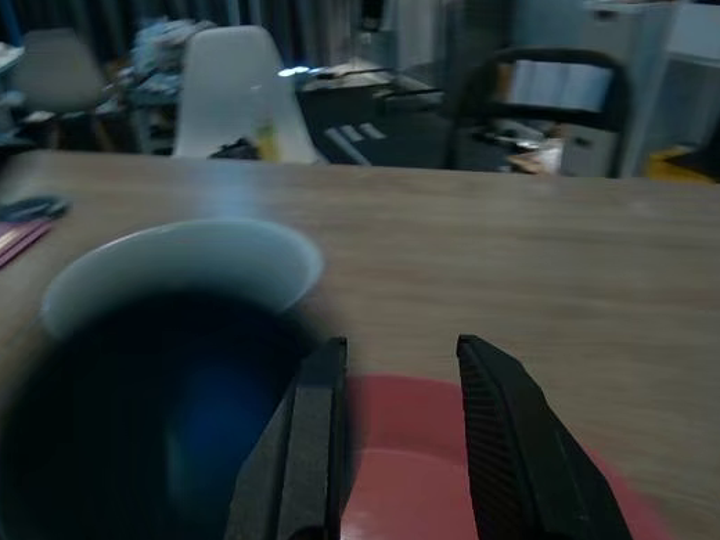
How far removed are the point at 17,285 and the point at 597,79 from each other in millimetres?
1264

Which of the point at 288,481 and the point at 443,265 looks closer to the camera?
the point at 288,481

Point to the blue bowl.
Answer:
[158,441]

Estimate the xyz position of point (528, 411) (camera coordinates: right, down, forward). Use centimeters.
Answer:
(2.4, 2.0, 8.0)

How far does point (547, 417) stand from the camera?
80 mm

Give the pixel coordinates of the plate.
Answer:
[409, 495]

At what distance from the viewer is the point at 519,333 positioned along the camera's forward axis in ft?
1.171

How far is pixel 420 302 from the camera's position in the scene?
391mm

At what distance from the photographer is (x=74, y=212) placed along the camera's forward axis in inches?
21.88

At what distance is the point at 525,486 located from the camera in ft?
0.227

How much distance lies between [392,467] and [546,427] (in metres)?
0.187

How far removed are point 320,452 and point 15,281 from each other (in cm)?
44.4

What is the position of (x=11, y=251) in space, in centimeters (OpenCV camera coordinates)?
(-29.6, -1.6, 47.0)

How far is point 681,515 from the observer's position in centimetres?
23.5

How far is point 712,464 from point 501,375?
229 mm

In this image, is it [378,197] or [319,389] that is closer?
[319,389]

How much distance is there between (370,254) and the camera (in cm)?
45.9

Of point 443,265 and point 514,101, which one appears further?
point 514,101

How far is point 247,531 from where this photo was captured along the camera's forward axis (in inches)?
2.50
